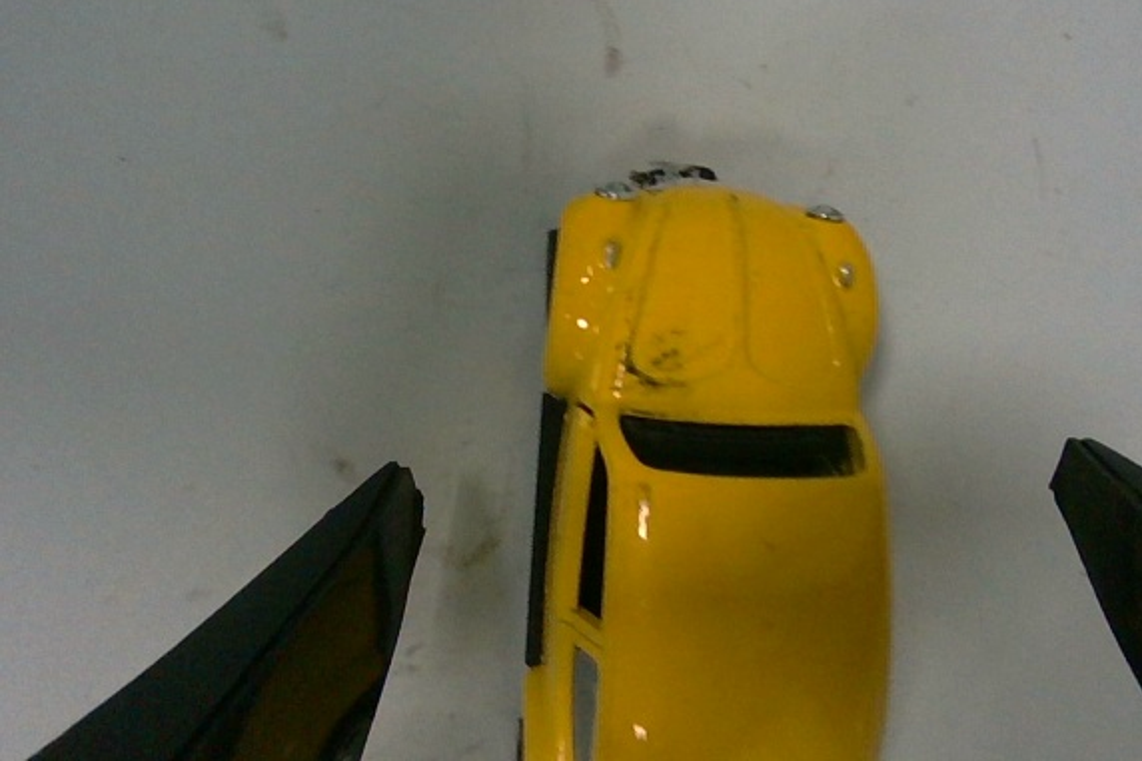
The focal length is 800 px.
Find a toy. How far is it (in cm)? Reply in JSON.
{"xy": [709, 524], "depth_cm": 9.3}
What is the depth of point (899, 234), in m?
0.155
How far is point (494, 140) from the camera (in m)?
0.137
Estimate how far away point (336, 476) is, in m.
0.122
